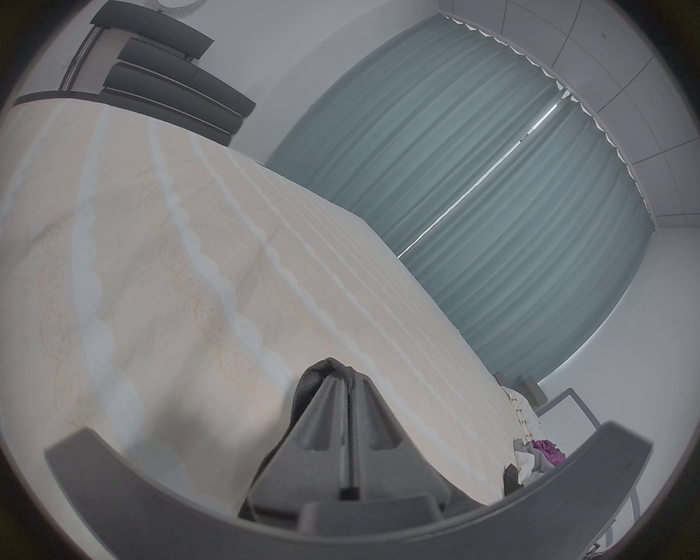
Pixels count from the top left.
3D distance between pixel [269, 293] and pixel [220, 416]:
4 inches
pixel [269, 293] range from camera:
6 inches
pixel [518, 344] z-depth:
46 inches
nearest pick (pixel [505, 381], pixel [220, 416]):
pixel [220, 416]
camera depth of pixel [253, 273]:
6 inches
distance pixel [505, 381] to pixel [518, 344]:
13 inches
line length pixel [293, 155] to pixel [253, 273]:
77 inches
